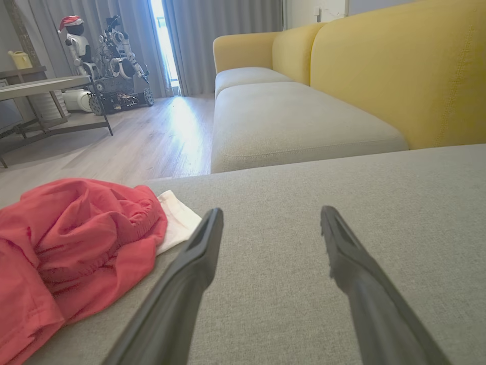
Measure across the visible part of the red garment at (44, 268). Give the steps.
Real size: about 11.6 cm
Edge pixels: (4, 207), (78, 320)
Apparent size = sqrt((78 - 4)^2 + (320 - 207)^2) = 135 px
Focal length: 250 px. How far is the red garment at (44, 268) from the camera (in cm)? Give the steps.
Depth = focal length * real size / apparent size = 250 * 11.6 / 135 = 21.5 cm
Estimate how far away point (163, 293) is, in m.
0.067
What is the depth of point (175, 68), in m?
3.341
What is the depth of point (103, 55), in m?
2.791
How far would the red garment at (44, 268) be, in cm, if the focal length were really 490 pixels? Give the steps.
Depth = focal length * real size / apparent size = 490 * 11.6 / 135 = 42.1 cm
